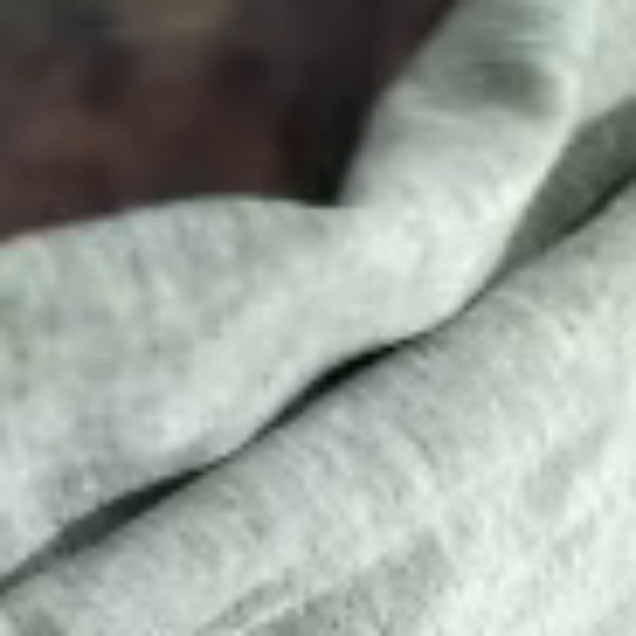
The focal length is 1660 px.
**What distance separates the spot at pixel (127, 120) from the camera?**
Approx. 14.7cm

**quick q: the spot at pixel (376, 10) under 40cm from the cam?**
Yes

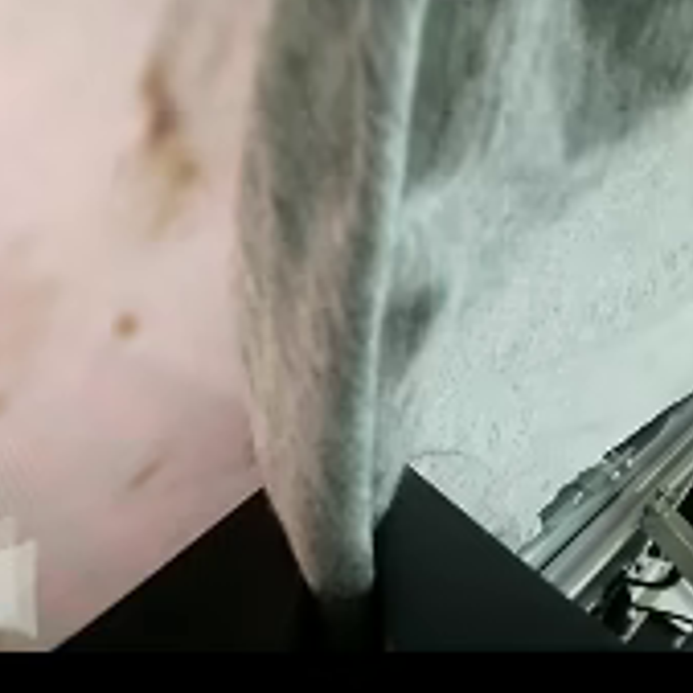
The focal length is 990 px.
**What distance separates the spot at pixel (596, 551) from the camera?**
Approx. 60.4cm

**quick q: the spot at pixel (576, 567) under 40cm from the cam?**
No

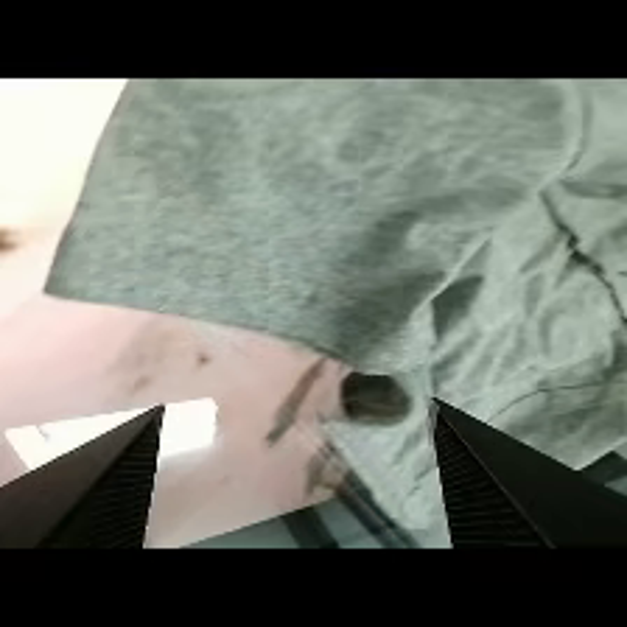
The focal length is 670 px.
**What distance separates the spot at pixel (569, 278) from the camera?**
Approx. 40.6cm

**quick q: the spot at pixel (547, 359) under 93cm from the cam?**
Yes

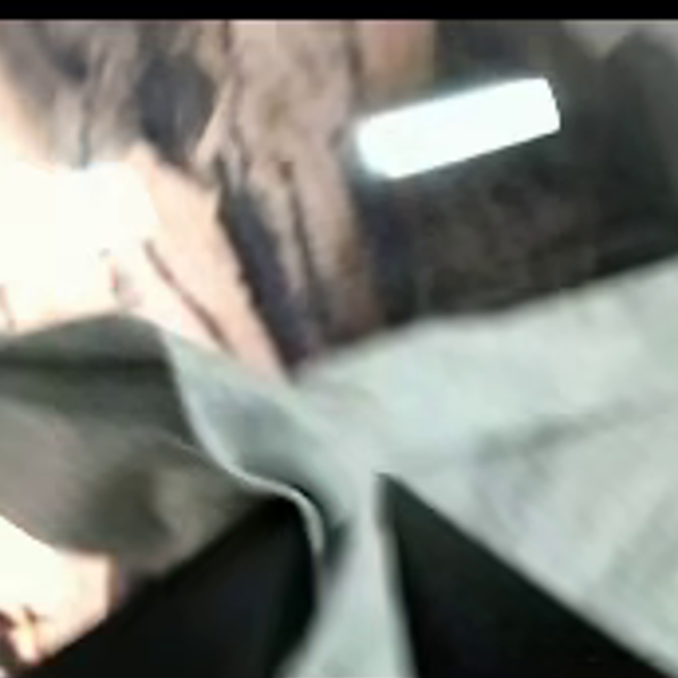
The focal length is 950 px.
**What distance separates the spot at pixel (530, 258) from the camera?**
Approx. 62.8cm

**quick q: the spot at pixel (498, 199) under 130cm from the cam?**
Yes

